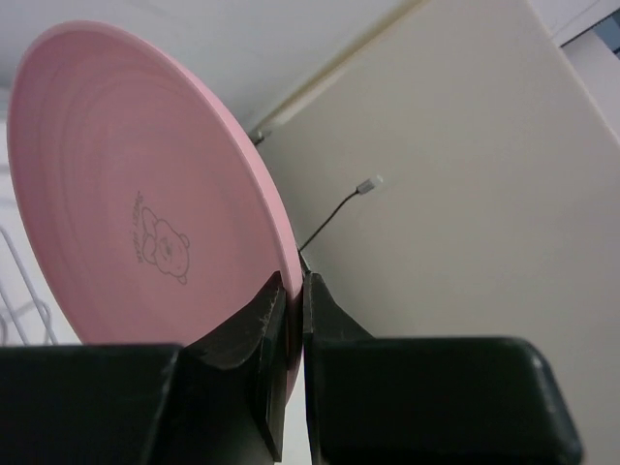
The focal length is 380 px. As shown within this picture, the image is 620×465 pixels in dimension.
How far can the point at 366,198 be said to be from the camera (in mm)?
802

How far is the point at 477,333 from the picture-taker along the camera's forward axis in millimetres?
734

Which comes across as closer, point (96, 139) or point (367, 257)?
point (96, 139)

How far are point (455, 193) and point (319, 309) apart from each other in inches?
26.79

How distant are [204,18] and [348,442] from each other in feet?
1.929

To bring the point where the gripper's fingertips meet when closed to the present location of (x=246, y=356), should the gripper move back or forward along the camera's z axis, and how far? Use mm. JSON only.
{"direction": "back", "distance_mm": 84}

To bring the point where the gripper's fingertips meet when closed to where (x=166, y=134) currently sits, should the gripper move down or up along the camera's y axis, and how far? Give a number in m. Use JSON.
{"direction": "up", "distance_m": 0.057}

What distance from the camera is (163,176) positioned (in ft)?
0.517

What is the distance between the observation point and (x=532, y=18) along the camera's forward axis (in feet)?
2.052

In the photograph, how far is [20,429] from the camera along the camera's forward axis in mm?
29

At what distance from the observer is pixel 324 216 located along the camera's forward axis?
0.851 metres

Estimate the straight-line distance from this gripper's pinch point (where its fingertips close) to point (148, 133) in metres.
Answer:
0.085

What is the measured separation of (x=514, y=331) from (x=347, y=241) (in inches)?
14.50

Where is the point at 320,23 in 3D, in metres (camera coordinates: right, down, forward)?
(0.011, -0.359, 0.647)

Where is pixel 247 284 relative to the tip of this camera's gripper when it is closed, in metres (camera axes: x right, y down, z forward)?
(-0.020, 0.002, 0.002)

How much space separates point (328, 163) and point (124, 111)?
2.267 feet

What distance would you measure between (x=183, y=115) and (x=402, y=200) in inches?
26.33

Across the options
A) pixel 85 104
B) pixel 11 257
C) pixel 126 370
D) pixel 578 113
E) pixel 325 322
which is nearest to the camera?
pixel 126 370

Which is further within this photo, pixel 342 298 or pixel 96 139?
pixel 342 298

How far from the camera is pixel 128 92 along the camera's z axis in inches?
5.88

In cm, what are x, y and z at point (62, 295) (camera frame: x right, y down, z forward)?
(-14.3, 3.6, 21.4)

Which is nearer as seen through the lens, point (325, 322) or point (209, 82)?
point (325, 322)

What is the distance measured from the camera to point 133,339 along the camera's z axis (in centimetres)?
19.6

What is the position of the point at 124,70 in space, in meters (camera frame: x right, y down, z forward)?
(-0.073, -0.062, 0.144)

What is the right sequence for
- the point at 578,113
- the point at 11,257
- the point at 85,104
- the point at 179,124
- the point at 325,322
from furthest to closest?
1. the point at 578,113
2. the point at 11,257
3. the point at 85,104
4. the point at 179,124
5. the point at 325,322

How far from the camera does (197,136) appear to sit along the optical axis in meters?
0.139

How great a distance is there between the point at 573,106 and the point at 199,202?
2.273 feet
